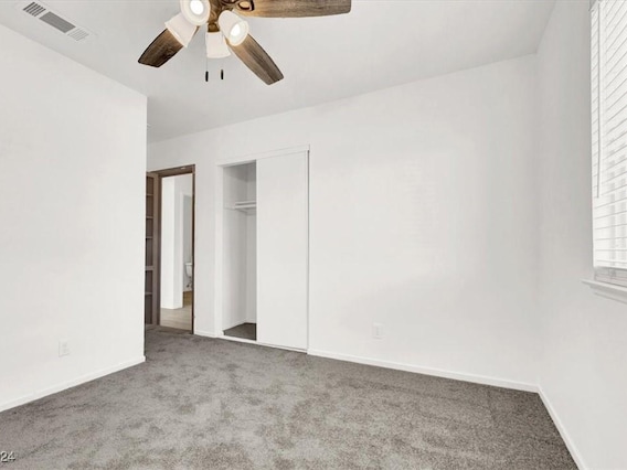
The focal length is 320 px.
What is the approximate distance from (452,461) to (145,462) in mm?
1622

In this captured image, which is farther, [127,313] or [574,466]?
[127,313]

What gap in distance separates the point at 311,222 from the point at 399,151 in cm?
114

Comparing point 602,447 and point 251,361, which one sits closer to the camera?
point 602,447

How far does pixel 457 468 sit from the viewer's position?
1.69 metres

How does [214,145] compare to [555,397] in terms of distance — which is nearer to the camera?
[555,397]

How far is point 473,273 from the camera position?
2.80 meters

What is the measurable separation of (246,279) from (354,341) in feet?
6.70

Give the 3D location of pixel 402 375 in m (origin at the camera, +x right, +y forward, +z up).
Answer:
(0.79, 2.90, -1.26)

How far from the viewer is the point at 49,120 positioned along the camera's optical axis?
249 cm

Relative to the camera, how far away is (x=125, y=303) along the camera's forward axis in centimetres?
306

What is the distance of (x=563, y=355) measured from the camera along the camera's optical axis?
2.01m

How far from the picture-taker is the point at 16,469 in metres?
1.61

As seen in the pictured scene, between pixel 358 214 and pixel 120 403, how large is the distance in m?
2.53

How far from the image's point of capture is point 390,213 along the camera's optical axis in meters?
3.13

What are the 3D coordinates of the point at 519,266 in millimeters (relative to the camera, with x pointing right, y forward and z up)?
(1662, 2652, -254)

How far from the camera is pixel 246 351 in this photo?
139 inches

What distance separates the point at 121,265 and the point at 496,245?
3375mm

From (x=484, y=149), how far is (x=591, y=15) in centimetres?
128

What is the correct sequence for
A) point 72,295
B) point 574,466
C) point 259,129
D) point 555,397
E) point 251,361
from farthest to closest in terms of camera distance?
1. point 259,129
2. point 251,361
3. point 72,295
4. point 555,397
5. point 574,466

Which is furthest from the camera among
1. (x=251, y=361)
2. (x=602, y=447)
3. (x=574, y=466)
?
(x=251, y=361)

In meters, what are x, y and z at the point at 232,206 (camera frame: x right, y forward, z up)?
(-1.11, 4.38, 0.38)

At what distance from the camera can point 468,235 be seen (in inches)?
111
